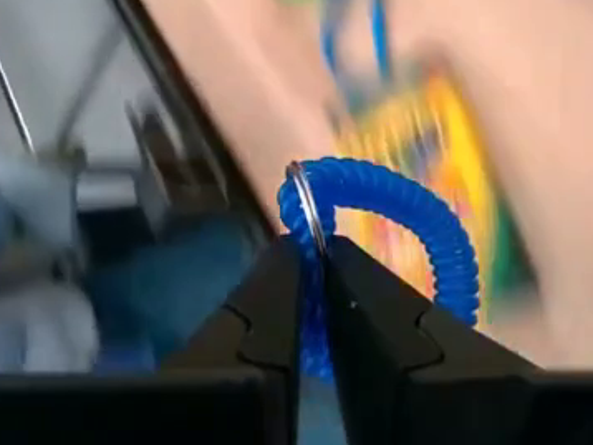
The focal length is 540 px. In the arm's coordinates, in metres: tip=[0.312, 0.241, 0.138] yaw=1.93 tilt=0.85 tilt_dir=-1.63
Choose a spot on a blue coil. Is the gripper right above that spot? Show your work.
Blue coil: at (353, 182)
Spot straight below the gripper: (561, 205)
Offset right in the image ≈ 0.005 m (measured in the arm's xy plane; from this camera angle, the point appears left of the landing spot)
Offset up in the image ≈ 0.016 m
Image right, in the arm's axes = (cos(yaw), sin(yaw)) = (cos(1.93), sin(1.93)) = (-0.352, 0.936)
Image up, in the arm's axes = (-sin(yaw), cos(yaw)) = (-0.936, -0.352)
Move = offset right × image right + offset up × image up = 0.005 × (-0.352, 0.936) + 0.016 × (-0.936, -0.352) = (-0.017, -0.001) m
New position = tip + move = (0.312, 0.241) + (-0.017, -0.001) = (0.295, 0.240) m
Distance to move = √((-0.017)² + (-0.001)²) = 0.017 m
Lined up (within 0.02 m)? 0.017 < 0.02, so yes
